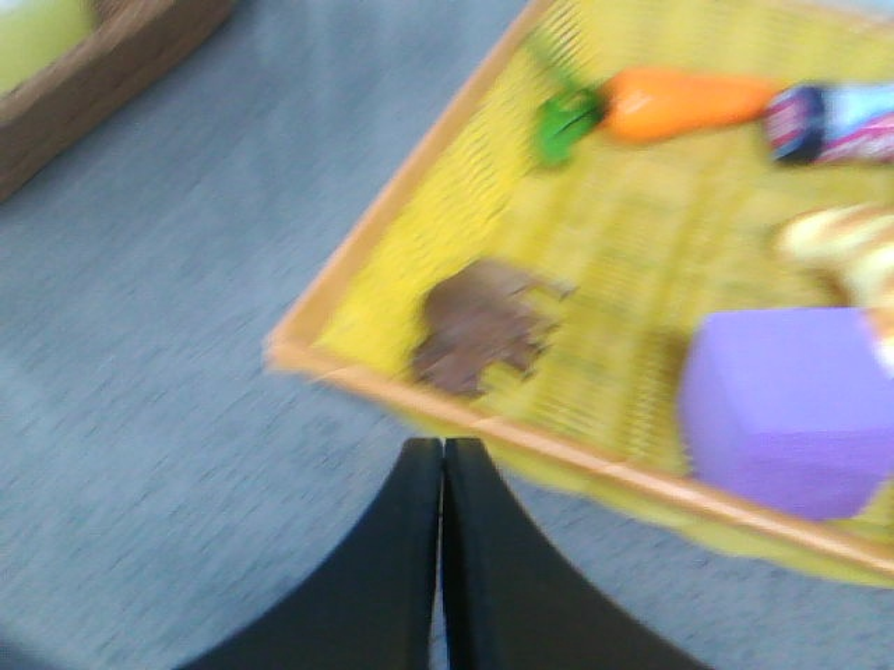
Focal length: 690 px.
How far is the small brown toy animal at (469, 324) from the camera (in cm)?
30.7
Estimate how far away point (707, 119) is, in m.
0.44
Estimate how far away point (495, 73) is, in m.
0.38
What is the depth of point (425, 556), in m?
0.08
